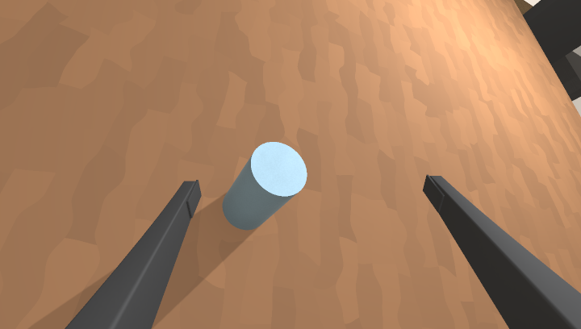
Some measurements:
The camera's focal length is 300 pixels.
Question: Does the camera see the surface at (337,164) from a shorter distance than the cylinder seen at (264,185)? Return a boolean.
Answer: false

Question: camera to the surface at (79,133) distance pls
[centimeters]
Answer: Close to 19.2 cm.

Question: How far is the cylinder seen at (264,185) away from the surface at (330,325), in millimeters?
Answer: roughly 115 mm

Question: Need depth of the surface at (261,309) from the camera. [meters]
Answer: It's 0.189 m away.

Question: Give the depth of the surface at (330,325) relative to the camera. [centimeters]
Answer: Close to 20.2 cm.

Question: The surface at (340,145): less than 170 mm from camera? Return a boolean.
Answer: false

